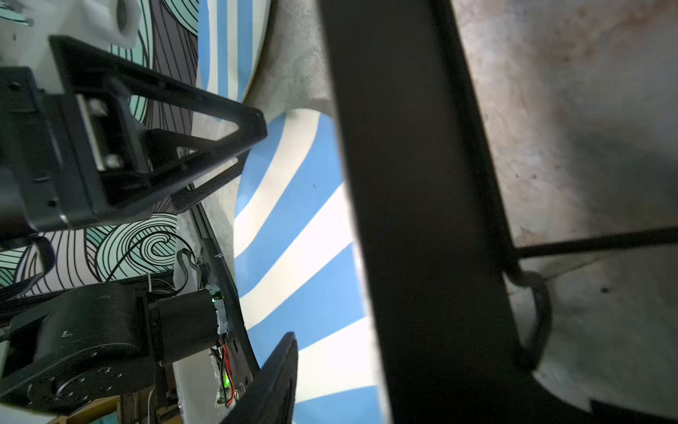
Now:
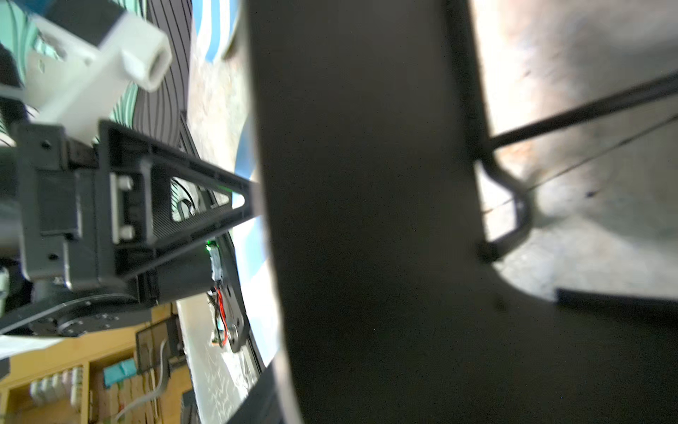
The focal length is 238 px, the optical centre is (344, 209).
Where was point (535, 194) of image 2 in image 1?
[553, 285]
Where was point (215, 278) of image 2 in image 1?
[221, 332]
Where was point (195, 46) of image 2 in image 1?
hidden
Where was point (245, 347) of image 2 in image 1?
hidden
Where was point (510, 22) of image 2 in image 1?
[514, 131]
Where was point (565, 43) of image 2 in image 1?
[565, 157]
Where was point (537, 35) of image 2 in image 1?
[539, 146]
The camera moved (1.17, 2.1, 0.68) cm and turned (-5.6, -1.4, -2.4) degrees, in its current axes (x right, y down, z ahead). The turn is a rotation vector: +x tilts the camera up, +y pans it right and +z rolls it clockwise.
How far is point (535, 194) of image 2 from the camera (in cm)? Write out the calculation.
In image 1: (553, 285)
Lens distortion: small
Corrected for the turn = (553, 285) rotated by (5.6, 1.4, 2.4) degrees = (555, 270)
Shift in y = 270 - 194 = 76 px
Pixels from centre = 270 - 209 = 61 px
Depth = (focal length · move down - pixels from centre · move ahead) / shift = (238 · 2.1 - 61 · 0.68) / 76 = (499.8 - 41.48) / 76 = 458.32 / 76 = 6.0 cm
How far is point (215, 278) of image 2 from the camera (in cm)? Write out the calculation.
In image 1: (221, 332)
Lens distortion: small, but non-square pixels can throw off triangulation
Estimated depth ≈ 27.0 cm
